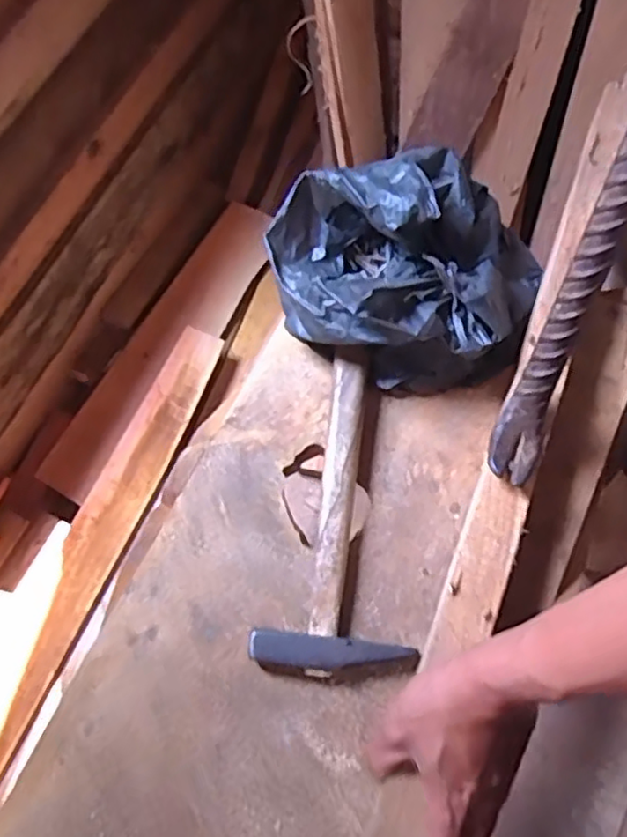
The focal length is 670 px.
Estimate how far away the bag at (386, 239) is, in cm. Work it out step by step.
Endpoints: (269, 260), (535, 260)
True size ≈ 22.5 cm
Apparent size = 535 - 269 = 266 px
Depth = focal length × true size / apparent size = 670 × 22.5 / 266 = 56.7 cm
